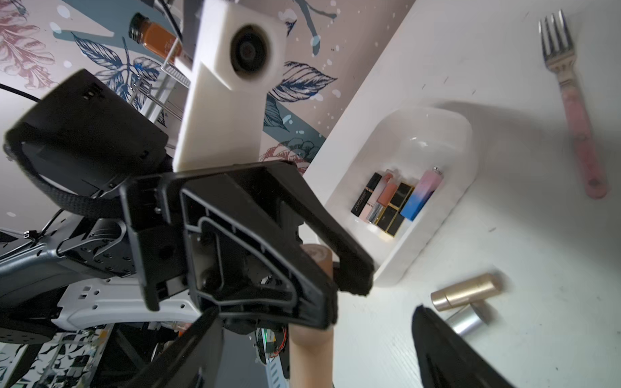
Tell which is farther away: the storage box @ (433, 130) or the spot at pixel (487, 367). storage box @ (433, 130)
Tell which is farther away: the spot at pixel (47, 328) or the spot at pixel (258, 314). spot at pixel (47, 328)
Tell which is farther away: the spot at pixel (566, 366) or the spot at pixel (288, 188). spot at pixel (566, 366)
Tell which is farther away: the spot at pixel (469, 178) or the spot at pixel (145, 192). spot at pixel (469, 178)
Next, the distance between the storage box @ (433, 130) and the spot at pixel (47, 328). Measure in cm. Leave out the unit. 57
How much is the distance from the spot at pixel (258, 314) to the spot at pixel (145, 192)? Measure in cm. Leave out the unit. 7
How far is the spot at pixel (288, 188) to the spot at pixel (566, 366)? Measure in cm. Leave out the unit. 26
